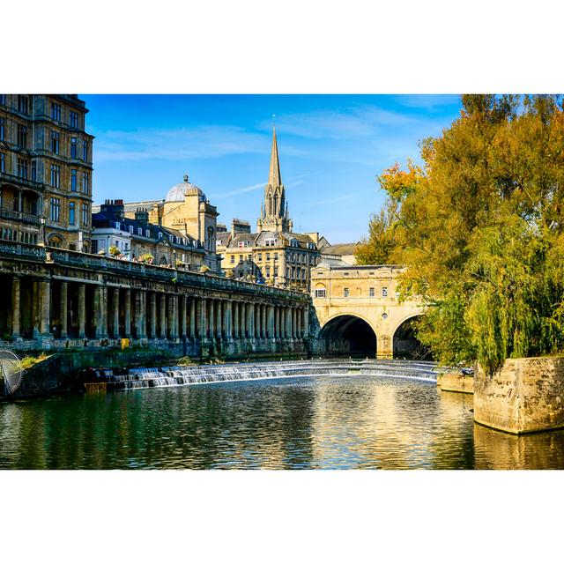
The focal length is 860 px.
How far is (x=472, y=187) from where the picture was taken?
40.1 metres

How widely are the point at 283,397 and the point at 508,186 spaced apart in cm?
1512

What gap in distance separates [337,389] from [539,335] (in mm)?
20156

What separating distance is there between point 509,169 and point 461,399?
37.4 ft

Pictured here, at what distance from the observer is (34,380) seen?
41438 millimetres

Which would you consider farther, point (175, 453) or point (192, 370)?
point (192, 370)

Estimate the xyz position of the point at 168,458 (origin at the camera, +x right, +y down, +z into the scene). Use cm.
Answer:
(-332, 519, 2514)

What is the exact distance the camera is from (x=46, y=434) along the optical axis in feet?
95.1

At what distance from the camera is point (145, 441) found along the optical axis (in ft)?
92.6

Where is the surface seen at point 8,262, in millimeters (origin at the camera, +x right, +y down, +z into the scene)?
(-15069, -1092, 47156)

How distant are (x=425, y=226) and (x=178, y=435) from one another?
20.2m

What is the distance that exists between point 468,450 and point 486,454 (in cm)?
88

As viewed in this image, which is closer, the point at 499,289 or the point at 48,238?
the point at 499,289

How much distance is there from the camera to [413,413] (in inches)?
1416

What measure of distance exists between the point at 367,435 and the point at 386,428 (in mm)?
2035

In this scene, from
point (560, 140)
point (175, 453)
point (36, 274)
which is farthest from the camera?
point (36, 274)

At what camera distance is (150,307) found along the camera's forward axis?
6894 centimetres

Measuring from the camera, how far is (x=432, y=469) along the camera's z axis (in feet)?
75.8

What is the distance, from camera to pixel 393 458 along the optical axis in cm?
2472

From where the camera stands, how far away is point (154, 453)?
2602cm

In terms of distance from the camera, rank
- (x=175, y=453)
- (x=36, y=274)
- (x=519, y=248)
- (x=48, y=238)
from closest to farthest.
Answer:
1. (x=175, y=453)
2. (x=519, y=248)
3. (x=36, y=274)
4. (x=48, y=238)

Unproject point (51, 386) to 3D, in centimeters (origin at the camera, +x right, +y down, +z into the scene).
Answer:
(-1161, 526, 4316)

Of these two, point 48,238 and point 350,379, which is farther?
point 48,238
